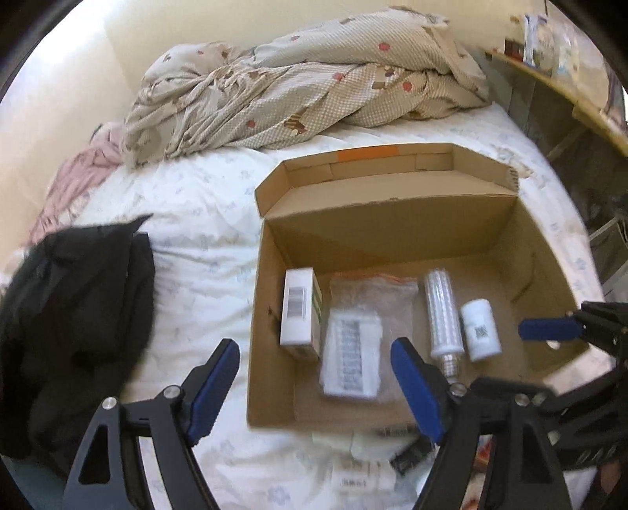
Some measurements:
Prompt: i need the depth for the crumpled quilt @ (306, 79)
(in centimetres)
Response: 36.3 centimetres, roughly.

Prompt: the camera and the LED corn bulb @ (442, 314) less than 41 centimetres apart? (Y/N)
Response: Y

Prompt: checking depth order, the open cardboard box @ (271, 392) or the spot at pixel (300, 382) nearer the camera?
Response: Looks like the open cardboard box @ (271, 392).

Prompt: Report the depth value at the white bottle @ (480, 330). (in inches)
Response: About 7.4 inches.

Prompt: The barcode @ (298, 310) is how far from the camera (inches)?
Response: It's about 8.5 inches away.

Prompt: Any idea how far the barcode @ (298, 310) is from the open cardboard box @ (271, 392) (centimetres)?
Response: About 7.7 centimetres, straight-line.

